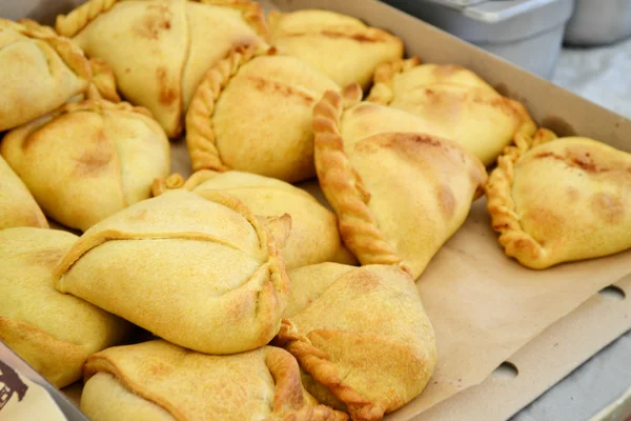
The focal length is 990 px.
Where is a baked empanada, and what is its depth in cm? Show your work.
Position in the image: (184, 271)
Edges: (68, 252), (285, 287)
Apparent span = sqrt((285 - 68)^2 + (287 - 252)^2) = 220 px
Real span: about 11.5 cm
Distance = focal length * real span / apparent span = 990 * 11.5 / 220 = 51.8 cm
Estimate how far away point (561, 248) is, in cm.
65.3
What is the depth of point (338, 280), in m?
0.580
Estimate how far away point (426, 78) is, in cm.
76.6
